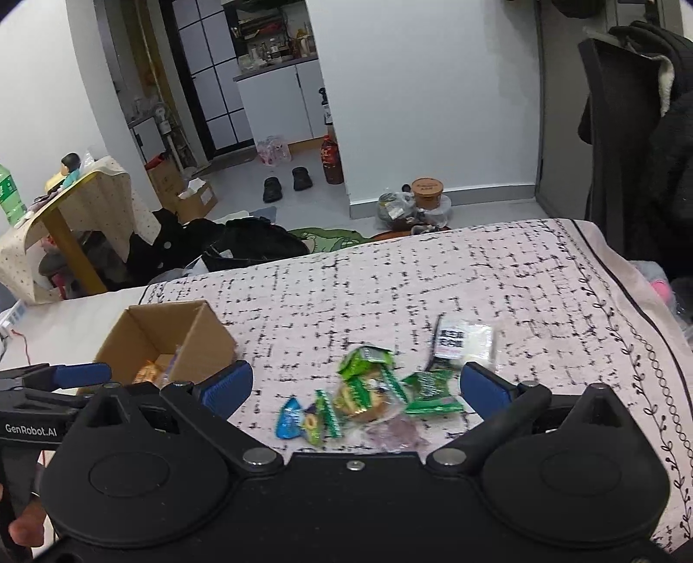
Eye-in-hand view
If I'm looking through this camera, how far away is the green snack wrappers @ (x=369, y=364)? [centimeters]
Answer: 33.6 centimeters or so.
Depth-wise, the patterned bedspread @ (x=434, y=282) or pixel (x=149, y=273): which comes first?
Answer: The patterned bedspread @ (x=434, y=282).
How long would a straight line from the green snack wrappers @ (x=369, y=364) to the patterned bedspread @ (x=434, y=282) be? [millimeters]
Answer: Approximately 154 millimeters.
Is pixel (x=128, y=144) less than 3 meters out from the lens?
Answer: Yes.
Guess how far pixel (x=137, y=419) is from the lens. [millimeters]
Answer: It's roughly 60 millimeters from the lens.
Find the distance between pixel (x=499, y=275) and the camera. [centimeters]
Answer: 39.6 centimeters, roughly.
